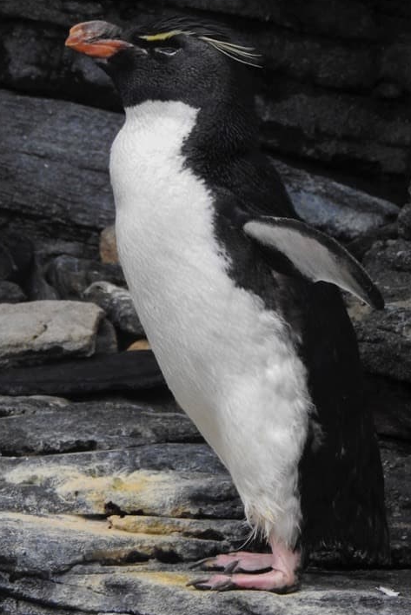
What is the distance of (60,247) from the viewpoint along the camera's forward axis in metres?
10.5

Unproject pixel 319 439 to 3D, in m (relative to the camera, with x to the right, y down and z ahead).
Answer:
(0.24, 0.28, 6.12)

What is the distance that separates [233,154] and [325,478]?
74 centimetres

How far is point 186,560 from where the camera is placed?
6.30 metres

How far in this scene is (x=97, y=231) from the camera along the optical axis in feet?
34.6

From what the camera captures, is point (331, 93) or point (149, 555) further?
point (331, 93)

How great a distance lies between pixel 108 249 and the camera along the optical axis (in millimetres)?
10210

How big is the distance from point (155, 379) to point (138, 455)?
1189mm

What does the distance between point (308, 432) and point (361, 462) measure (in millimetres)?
301

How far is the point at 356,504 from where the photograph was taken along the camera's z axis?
6.34 m

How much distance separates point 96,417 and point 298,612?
79.2 inches

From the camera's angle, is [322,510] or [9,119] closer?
[322,510]

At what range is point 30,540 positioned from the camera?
606 centimetres

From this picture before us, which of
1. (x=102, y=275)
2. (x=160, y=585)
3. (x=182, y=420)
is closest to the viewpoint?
(x=160, y=585)

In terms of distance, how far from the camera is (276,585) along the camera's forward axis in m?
5.94

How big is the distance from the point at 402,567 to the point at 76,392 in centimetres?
181

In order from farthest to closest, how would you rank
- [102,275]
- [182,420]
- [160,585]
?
[102,275]
[182,420]
[160,585]

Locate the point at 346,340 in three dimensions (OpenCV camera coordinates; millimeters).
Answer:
(304, 72, 6286)

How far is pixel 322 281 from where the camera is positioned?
6.34 m

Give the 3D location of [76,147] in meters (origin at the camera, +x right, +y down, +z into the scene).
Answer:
(-0.46, -0.57, 10.39)

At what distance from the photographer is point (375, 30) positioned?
9.81 m

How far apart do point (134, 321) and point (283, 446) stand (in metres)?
3.05

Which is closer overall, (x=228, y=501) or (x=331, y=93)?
(x=228, y=501)
